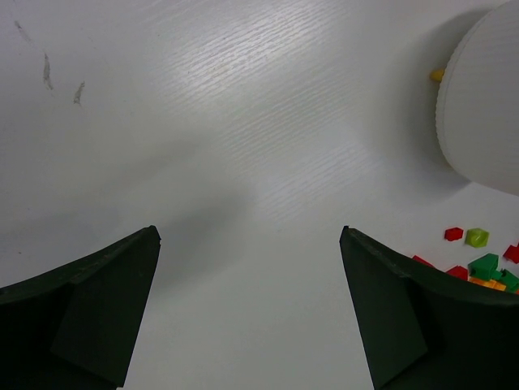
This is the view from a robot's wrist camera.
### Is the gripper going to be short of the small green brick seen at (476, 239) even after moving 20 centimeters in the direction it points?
no

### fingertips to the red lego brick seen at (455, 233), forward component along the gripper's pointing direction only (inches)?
about 3.6 inches

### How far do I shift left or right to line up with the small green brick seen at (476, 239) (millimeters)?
230 millimeters to the right

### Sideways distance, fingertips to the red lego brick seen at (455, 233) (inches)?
7.9 inches to the right

